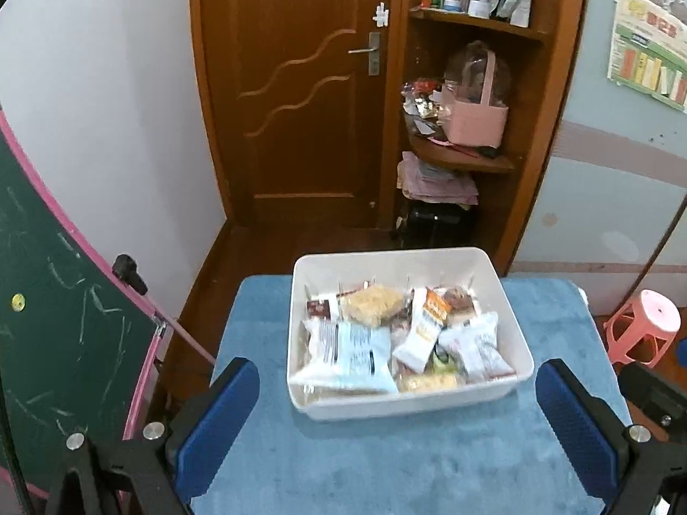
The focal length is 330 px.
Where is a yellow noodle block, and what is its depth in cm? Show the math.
Location: (372, 301)
Endpoints: (339, 302), (404, 308)
Span in pixels = sqrt((404 - 339)**2 + (308 - 302)**2) = 65 px
Actual span ~ 9.8 cm
Depth = focal length * actual span / span in pixels = 330 * 9.8 / 65 = 49.8 cm
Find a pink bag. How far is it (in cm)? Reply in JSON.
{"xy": [474, 119], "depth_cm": 89.7}
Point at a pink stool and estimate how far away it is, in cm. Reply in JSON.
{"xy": [646, 323], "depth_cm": 103.9}
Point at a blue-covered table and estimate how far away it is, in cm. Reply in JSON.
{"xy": [397, 494], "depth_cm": 34.2}
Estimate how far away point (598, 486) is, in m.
0.06
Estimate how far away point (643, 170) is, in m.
0.83
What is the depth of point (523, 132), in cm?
80.9
